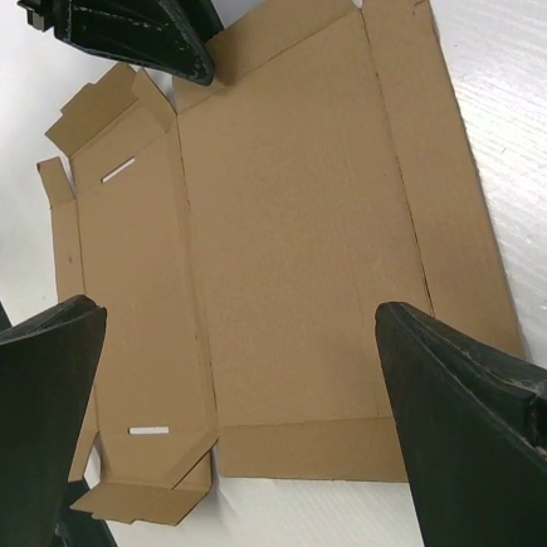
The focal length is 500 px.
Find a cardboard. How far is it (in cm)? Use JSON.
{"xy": [306, 195], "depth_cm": 25.8}
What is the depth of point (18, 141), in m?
0.531
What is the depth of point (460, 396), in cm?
9.2
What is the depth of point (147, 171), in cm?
35.8
